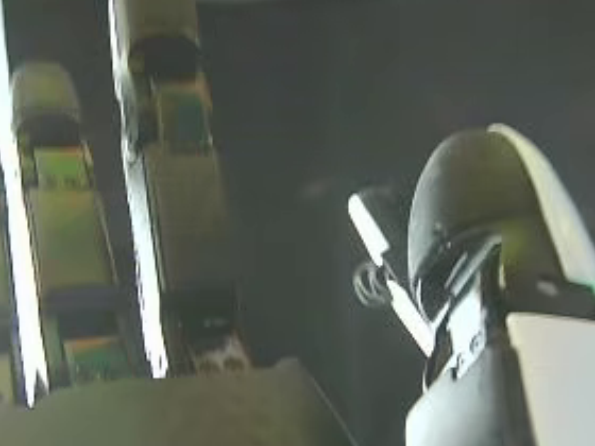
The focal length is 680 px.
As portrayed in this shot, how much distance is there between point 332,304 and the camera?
30.83 inches

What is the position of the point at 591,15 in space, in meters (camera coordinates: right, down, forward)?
(0.266, -0.186, 0.651)

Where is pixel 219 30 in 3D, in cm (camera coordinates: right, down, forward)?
(-8.1, -19.6, 71.1)

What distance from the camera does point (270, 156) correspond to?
753 millimetres

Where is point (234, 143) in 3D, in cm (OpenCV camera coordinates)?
(-7.0, -8.6, 75.4)

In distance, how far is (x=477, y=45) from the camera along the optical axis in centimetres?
68.0

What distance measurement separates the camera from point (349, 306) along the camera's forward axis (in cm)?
77.9

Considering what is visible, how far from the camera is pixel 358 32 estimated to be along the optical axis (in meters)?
0.702

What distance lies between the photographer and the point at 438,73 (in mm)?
694

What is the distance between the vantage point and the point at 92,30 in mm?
534

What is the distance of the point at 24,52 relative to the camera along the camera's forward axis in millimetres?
476

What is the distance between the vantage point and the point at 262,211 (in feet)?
2.522
